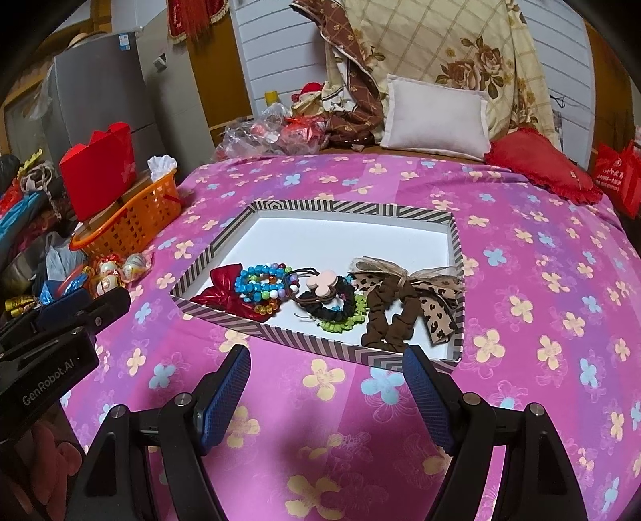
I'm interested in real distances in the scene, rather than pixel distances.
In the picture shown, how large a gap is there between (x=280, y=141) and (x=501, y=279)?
34.41 inches

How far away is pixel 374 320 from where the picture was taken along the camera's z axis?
233 mm

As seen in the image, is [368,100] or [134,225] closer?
[134,225]

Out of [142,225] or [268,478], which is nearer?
[268,478]

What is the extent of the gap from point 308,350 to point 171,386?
16.3 centimetres

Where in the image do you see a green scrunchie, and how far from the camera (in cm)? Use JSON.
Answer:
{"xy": [354, 320], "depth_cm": 24.2}

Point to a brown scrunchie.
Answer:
(391, 317)

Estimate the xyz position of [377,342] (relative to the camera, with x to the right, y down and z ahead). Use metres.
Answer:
(0.049, 0.052, 0.214)

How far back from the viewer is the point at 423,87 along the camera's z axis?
68.3cm

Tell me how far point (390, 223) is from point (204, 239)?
1.041 feet

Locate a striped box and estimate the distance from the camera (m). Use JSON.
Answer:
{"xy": [317, 341], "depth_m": 0.207}

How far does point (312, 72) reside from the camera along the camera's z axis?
32.46 inches

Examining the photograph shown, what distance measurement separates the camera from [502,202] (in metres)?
0.386

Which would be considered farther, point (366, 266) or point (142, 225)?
point (142, 225)

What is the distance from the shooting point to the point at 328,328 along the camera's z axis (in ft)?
0.791

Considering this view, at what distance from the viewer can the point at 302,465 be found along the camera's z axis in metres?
0.160

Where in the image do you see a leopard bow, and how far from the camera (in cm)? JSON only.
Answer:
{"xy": [435, 305], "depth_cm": 21.5}

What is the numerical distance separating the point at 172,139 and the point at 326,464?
1919mm

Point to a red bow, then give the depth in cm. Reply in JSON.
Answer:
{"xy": [224, 291], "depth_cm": 28.4}

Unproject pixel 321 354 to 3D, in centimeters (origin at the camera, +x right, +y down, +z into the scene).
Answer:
(-0.1, 6.7, 22.9)

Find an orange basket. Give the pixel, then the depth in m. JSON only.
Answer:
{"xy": [132, 217], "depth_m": 0.418}

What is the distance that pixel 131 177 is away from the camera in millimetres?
427

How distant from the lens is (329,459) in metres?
0.162
